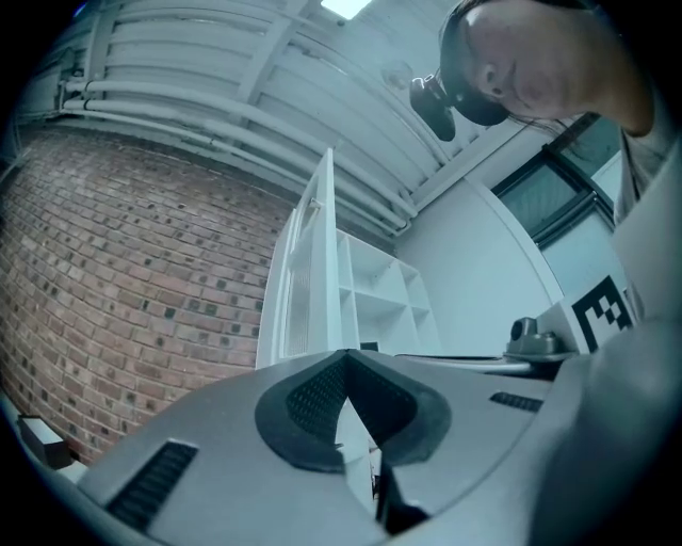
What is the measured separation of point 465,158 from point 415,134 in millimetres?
561

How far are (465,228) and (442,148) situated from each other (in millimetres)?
847

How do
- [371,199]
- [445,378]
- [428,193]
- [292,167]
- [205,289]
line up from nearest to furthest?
[445,378] < [205,289] < [292,167] < [371,199] < [428,193]

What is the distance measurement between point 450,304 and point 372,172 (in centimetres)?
144.5

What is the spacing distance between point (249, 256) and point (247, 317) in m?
0.313

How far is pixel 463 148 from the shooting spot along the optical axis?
1.174 m

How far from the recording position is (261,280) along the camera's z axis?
0.737 metres

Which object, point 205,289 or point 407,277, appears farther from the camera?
point 407,277

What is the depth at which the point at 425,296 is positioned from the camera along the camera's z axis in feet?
3.420

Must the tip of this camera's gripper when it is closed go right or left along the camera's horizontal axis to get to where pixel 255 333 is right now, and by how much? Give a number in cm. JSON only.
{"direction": "left", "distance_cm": 37.9}

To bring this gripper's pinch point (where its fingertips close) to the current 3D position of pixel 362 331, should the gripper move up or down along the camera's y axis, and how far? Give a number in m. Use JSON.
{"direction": "down", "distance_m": 0.283}

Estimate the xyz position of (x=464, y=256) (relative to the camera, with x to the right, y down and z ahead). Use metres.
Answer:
(1.020, -0.126, 1.164)

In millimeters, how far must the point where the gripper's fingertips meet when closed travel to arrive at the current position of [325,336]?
54

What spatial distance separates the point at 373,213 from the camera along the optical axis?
1483 millimetres

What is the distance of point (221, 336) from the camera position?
0.517m

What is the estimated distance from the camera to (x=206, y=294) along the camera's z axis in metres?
0.547

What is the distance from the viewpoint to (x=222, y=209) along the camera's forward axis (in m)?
0.763

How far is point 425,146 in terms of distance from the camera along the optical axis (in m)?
1.225

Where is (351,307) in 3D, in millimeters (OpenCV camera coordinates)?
(32, 140, 607)

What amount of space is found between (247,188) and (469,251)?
1.779 m

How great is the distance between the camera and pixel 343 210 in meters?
1.457

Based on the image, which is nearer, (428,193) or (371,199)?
(371,199)

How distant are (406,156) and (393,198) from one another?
0.543m

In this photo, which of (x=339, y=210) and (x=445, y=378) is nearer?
(x=445, y=378)

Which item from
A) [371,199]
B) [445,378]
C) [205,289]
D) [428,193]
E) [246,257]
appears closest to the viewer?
[445,378]

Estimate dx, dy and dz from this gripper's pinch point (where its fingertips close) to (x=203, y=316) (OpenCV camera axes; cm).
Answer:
(-56.1, 12.4, 39.6)

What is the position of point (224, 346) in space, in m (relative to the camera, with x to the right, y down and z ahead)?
(-0.461, 0.291, 0.509)
